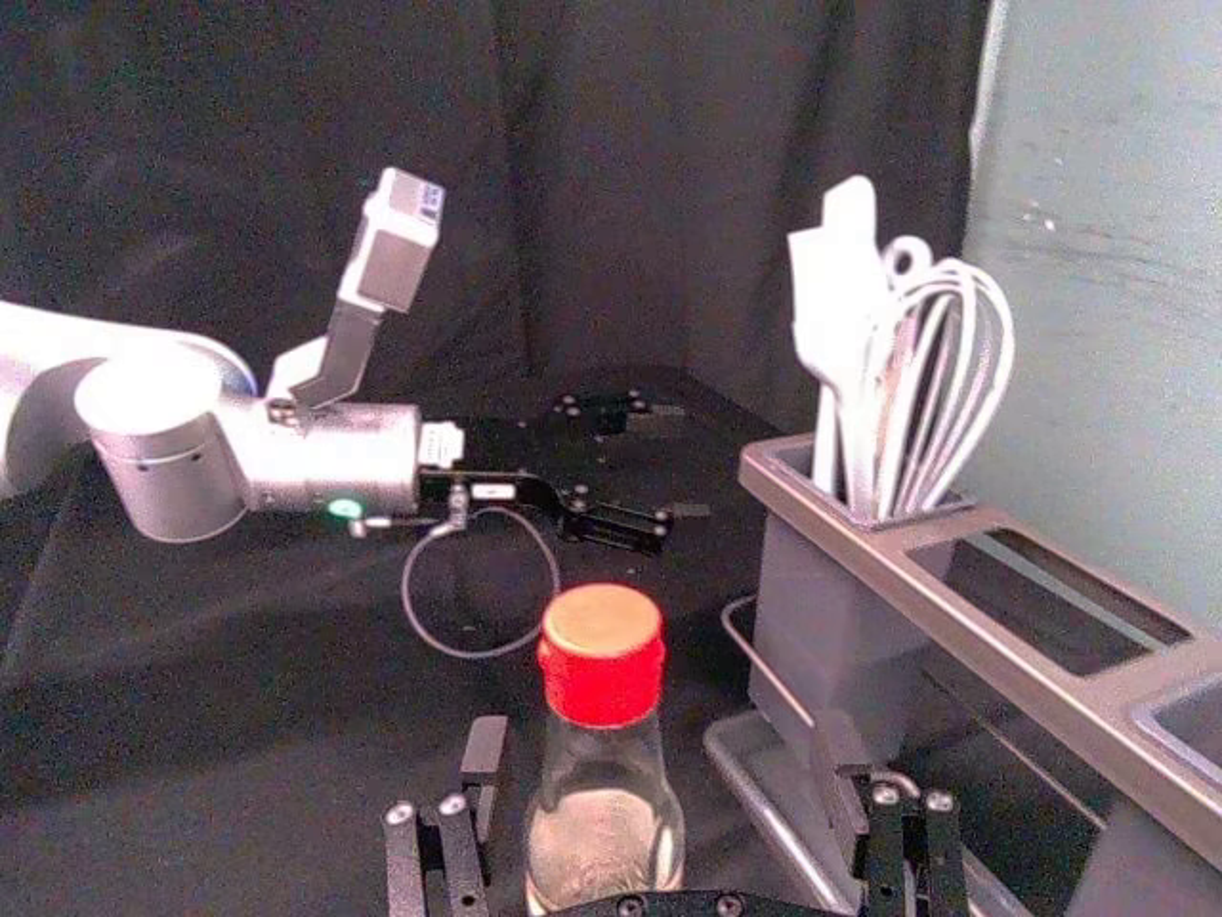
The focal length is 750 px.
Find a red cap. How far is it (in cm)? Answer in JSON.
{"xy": [600, 648], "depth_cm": 17.2}
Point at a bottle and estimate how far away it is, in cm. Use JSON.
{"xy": [604, 816], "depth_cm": 19.1}
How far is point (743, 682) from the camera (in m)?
0.413
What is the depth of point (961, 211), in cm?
80.0
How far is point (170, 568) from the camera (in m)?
0.497
